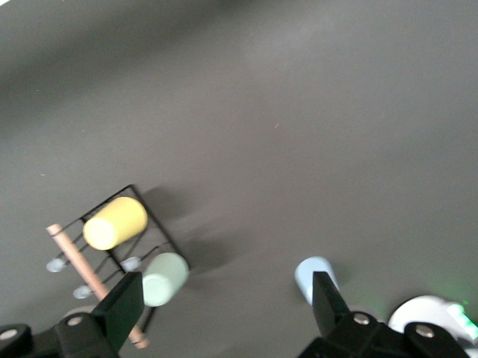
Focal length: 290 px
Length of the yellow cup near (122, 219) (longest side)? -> 10.9cm
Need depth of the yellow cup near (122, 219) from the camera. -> 48.0cm
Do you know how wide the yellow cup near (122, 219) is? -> 6.7cm
